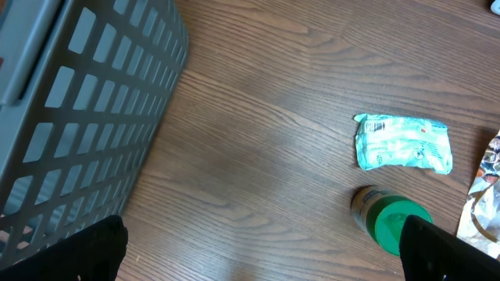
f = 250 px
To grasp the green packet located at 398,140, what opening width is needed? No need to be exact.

~7 cm.

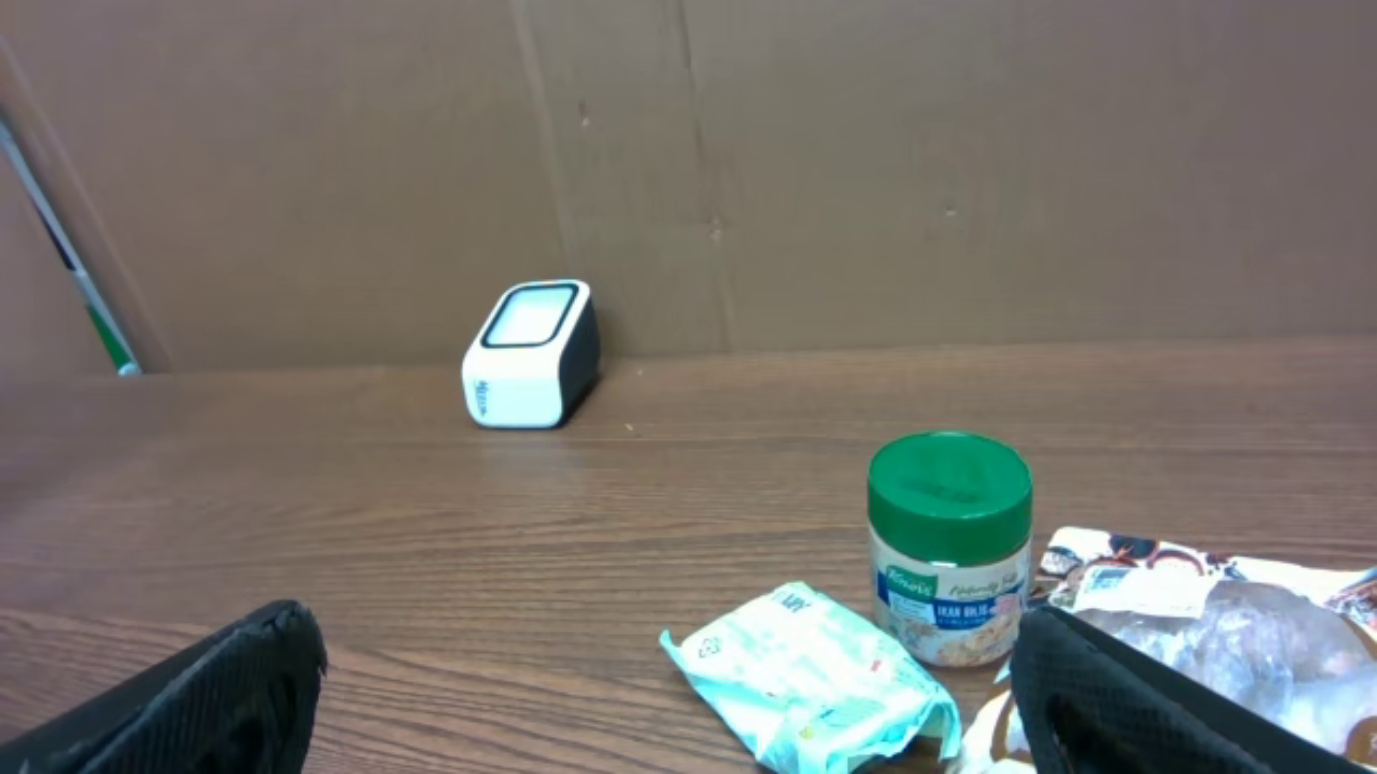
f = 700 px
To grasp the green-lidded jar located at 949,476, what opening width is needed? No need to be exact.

~6 cm.

